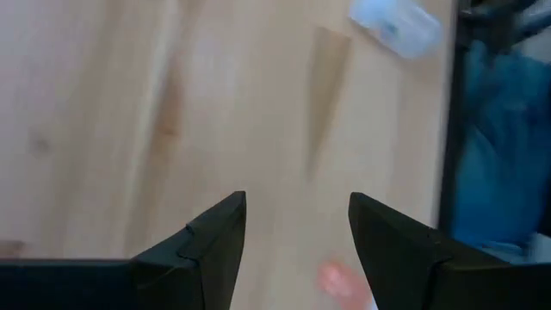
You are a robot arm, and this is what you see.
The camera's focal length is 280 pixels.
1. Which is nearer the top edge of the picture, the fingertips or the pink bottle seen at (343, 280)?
The fingertips
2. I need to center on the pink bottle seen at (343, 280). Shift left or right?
Right
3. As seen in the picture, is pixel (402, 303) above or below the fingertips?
Below
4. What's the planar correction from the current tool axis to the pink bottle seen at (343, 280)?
Right: 3.9 centimetres and down: 10.2 centimetres
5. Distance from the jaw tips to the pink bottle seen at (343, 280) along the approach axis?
~6.7 centimetres
